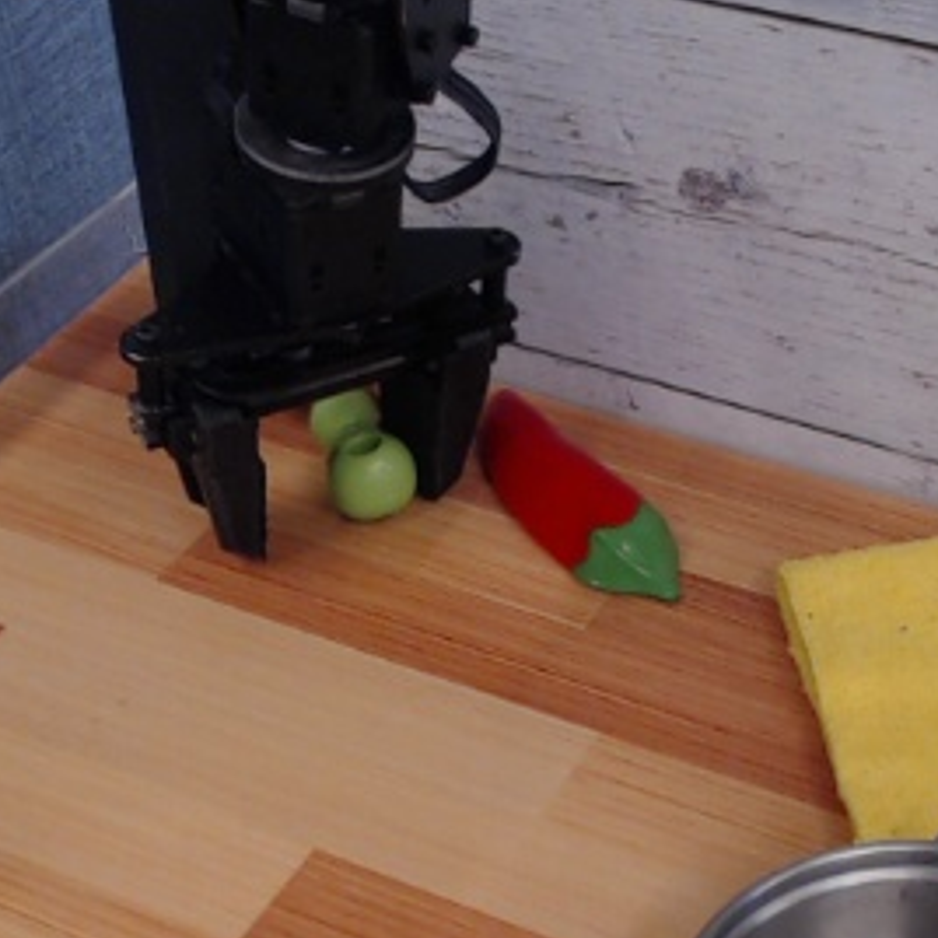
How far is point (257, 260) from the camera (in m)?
0.498
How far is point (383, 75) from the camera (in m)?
0.452
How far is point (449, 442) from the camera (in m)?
0.546
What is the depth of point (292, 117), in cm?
46.0
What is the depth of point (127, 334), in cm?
48.7
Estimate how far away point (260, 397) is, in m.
0.512
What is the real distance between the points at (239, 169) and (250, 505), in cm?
8.1
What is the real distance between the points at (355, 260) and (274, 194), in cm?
2.4
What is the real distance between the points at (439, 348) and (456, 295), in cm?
1.4
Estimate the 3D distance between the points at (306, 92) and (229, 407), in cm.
7.8
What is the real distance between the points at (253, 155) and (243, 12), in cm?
2.9
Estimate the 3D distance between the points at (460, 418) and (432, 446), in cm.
1.3
